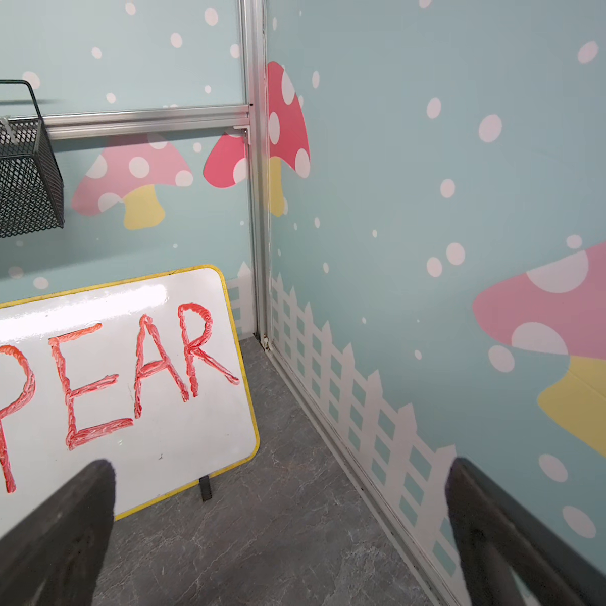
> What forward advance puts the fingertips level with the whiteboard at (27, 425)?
23.5 centimetres.
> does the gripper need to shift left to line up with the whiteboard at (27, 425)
yep
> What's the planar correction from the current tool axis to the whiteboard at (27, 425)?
Left by 30.8 centimetres, down by 22.8 centimetres.
